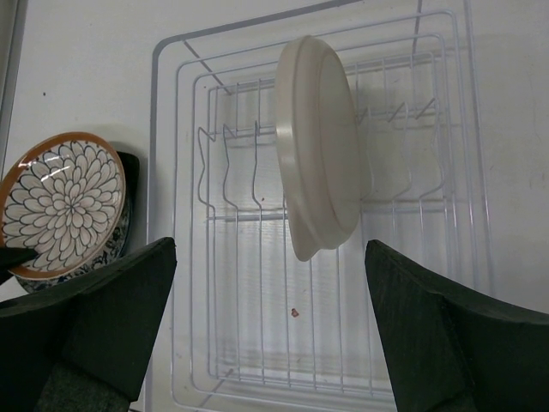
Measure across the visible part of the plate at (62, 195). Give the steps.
True size: about 19.9 cm
Opposite edges: (62, 134), (62, 275)
Size in the image = 275 - 134 = 141 px
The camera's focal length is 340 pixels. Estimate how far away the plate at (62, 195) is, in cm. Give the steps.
Depth = focal length * true size / size in the image = 340 * 19.9 / 141 = 48.0 cm
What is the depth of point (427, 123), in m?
0.377
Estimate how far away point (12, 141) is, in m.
0.584
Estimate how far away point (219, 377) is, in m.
0.416
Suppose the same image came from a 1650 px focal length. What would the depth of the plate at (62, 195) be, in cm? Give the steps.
Depth = focal length * true size / size in the image = 1650 * 19.9 / 141 = 232.9 cm
